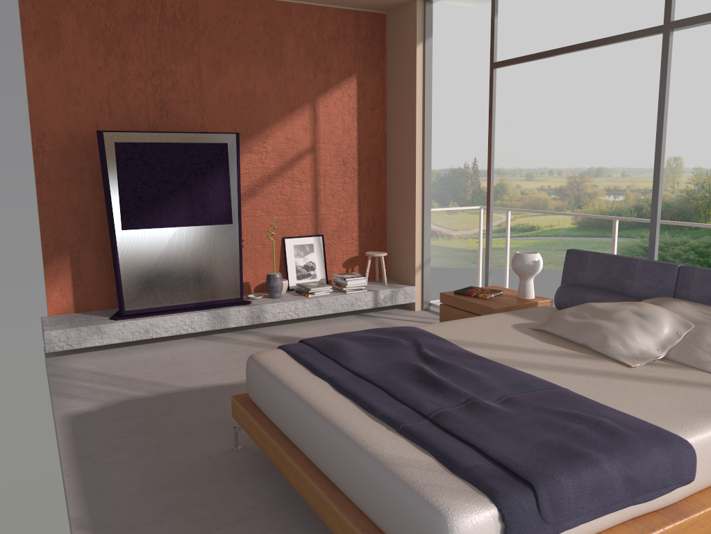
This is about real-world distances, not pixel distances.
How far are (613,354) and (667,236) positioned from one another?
21134 mm

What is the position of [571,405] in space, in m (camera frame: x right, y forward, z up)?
(0.86, 2.46, -0.55)

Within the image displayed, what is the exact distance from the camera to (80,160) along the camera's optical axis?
538cm

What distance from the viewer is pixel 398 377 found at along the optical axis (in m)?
2.79

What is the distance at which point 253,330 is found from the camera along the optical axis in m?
5.89

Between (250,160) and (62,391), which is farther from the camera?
(250,160)

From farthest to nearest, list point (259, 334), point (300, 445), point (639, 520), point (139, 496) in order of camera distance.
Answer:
point (259, 334), point (139, 496), point (300, 445), point (639, 520)

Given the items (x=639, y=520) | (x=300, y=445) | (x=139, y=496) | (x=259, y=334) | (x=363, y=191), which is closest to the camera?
(x=639, y=520)

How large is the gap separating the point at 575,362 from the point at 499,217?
2030 centimetres

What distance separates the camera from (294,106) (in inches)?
246

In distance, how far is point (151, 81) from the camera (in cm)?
556

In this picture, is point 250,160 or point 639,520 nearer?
point 639,520

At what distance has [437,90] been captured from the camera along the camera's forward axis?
22.5 meters

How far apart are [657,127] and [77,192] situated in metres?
4.63

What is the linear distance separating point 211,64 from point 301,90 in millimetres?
939

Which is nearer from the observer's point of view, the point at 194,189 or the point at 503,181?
the point at 194,189

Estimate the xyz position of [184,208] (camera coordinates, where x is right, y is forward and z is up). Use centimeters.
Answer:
(-151, 543, 51)

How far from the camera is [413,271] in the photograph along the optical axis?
21.6 ft

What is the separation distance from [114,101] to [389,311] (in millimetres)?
3356

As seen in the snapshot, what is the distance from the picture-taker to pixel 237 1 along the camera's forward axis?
5831 millimetres

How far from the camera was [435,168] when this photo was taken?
22940 millimetres

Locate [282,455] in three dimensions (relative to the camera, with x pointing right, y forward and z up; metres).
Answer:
(-0.33, 2.74, -0.84)

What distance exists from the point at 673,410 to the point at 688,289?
128 centimetres
